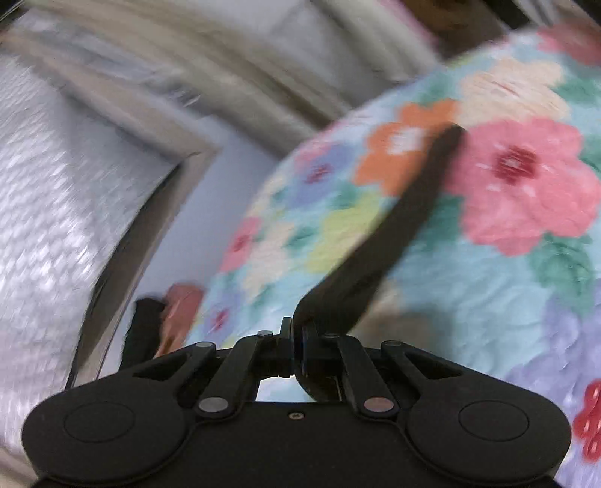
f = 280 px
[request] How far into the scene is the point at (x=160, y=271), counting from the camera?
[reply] 36.3 inches
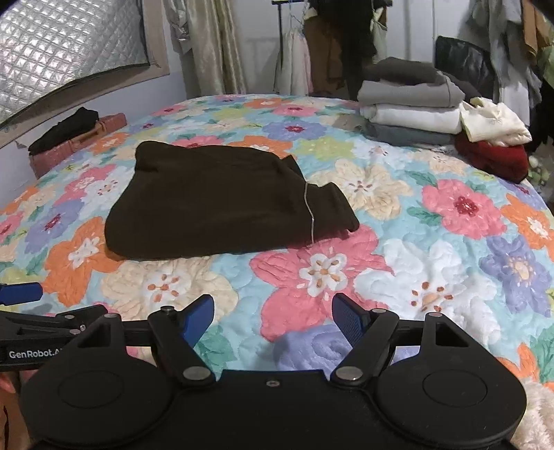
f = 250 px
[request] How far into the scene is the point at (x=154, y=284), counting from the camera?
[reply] 10.5 inches
